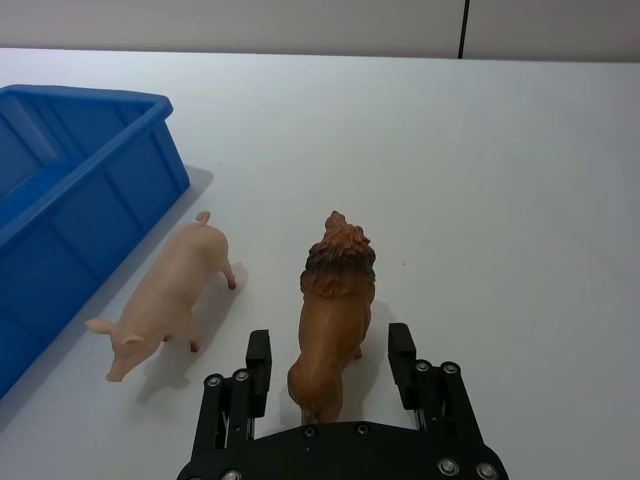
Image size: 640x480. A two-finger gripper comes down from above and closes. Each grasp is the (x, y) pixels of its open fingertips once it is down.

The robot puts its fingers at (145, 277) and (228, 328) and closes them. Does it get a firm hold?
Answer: Yes

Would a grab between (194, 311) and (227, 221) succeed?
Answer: No

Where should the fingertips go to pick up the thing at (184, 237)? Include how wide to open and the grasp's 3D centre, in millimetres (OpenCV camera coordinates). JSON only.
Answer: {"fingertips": [[102, 341], [174, 386]], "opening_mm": 54, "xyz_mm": [-91, 62, 197]}

